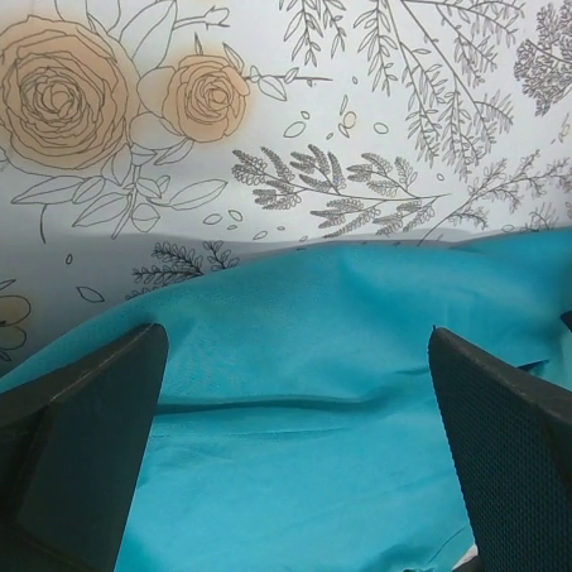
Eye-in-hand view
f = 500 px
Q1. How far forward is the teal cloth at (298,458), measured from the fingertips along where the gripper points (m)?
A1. The approach-axis offset between the TCP and the teal cloth at (298,458) is 0.008 meters.

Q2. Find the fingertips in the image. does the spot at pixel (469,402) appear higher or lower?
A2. In the image, the spot at pixel (469,402) appears lower than the fingertips.

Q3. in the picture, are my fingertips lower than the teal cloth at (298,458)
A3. No.

